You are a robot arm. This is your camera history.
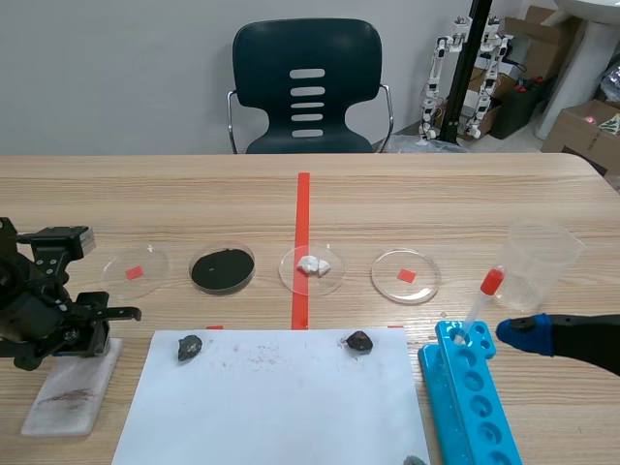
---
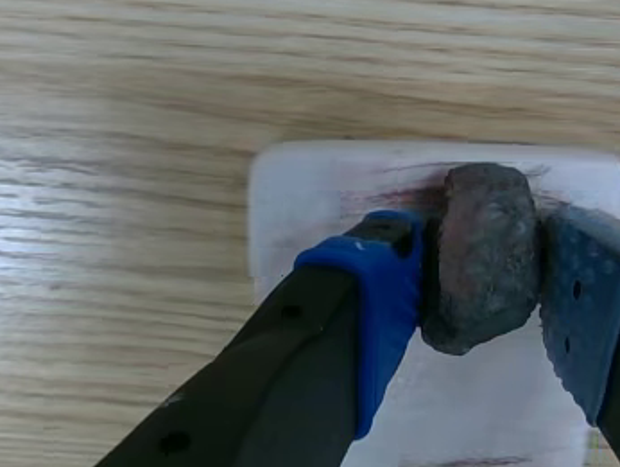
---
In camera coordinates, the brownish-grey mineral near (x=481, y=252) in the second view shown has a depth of 11.8 cm.
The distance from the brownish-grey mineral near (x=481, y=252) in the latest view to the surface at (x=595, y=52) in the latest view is 3.9 cm.
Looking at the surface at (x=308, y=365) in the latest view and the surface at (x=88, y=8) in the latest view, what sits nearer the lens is the surface at (x=308, y=365) in the latest view.
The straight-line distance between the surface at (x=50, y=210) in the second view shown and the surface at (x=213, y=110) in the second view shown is 3.8 cm.
